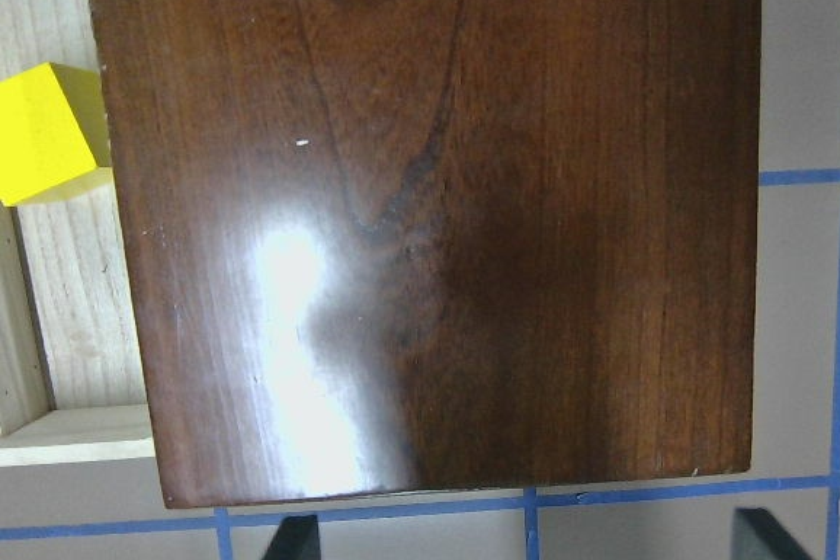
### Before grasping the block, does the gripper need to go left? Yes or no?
Yes.

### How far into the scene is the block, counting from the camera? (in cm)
Approx. 30.0 cm.

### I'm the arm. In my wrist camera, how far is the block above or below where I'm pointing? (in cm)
11.6 cm up.

